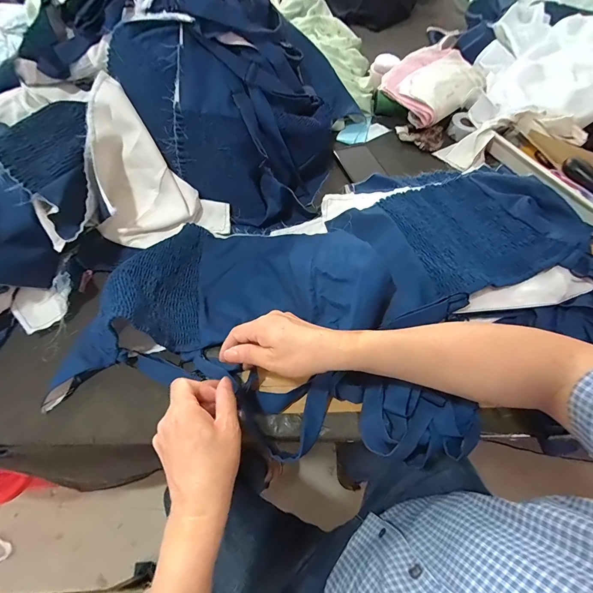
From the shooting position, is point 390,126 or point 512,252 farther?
point 390,126

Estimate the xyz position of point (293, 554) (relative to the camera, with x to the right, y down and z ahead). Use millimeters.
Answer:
(-4, 358, 459)

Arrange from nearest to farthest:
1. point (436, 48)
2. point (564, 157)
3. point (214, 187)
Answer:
point (214, 187), point (564, 157), point (436, 48)

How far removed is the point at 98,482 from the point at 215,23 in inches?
40.04

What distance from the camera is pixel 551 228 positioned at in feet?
1.51

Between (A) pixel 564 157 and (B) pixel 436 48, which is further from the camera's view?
(B) pixel 436 48

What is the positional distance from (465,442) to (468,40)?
1.08 metres

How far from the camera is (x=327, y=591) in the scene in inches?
14.68

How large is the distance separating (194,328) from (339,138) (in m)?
0.53

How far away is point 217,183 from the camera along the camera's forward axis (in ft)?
1.76

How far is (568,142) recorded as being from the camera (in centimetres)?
67.0

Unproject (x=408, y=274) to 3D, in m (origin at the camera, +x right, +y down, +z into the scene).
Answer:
(0.148, -0.030, 0.437)

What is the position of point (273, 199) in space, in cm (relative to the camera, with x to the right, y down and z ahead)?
(-3.8, -15.9, 54.4)

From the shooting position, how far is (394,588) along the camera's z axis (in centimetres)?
27.4

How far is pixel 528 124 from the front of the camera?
679 mm

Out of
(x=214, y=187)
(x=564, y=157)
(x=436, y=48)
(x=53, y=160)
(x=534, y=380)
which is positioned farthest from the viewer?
(x=436, y=48)

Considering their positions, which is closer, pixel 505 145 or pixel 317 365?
pixel 317 365

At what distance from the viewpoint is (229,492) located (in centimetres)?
29.7

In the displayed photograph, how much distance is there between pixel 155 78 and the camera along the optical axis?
0.48m

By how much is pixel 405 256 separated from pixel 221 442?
1.051 ft

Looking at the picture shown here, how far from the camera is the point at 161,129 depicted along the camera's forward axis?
49.2cm

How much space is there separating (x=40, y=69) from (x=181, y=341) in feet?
1.58

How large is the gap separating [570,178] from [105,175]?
0.79 m
